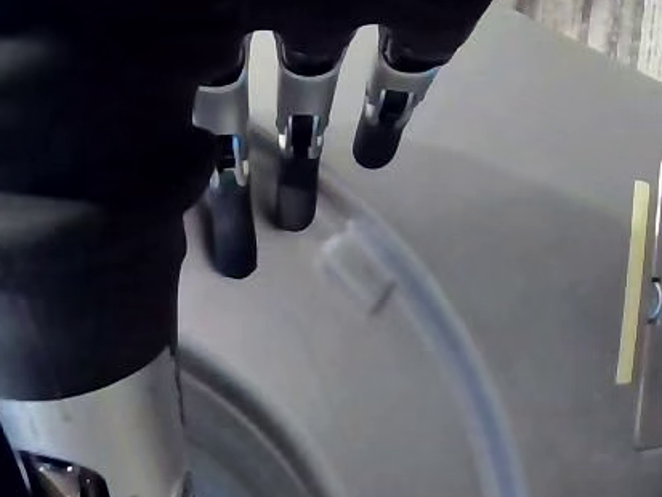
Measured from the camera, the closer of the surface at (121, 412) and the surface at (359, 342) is the surface at (121, 412).
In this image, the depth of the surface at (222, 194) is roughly 15.5cm.
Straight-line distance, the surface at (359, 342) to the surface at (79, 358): 16.0cm.
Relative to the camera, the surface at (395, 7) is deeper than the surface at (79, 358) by 2.2cm.
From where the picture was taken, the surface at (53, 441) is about 5.5cm away.
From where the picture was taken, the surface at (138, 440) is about 5.9cm away.
